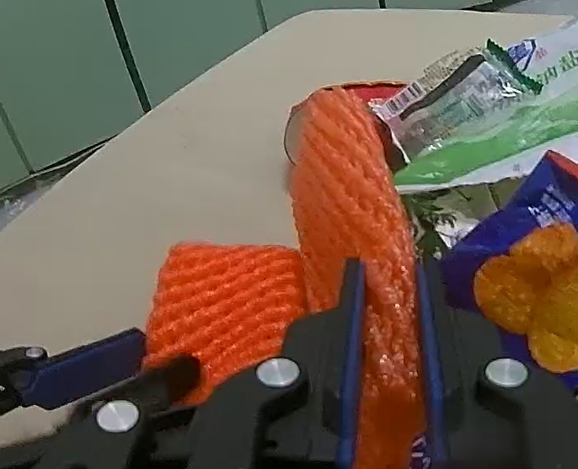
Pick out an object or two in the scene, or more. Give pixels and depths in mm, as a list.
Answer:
- green-and-white bag (548, 95): 229 mm
- blue snack bag (566, 271): 116 mm

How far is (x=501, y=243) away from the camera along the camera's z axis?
143 mm

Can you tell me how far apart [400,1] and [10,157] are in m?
1.426

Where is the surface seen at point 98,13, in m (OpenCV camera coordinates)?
(-0.585, -0.608, 1.339)

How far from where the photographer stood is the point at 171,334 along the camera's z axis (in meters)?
0.195

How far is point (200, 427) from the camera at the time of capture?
0.074m

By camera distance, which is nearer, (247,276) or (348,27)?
(247,276)

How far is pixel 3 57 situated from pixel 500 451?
1603mm

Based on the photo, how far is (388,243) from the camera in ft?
0.419

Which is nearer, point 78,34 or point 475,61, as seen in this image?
point 475,61

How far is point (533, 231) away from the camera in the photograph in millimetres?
134

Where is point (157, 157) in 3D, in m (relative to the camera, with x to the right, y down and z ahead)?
(-0.103, -0.056, 0.387)

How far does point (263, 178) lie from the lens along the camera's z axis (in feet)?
1.063

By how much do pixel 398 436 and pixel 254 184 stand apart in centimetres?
22.9

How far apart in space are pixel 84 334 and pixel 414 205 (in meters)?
0.181

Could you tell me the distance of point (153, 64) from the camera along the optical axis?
148.8 cm

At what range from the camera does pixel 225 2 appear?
1.458 metres

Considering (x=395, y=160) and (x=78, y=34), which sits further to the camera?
(x=78, y=34)
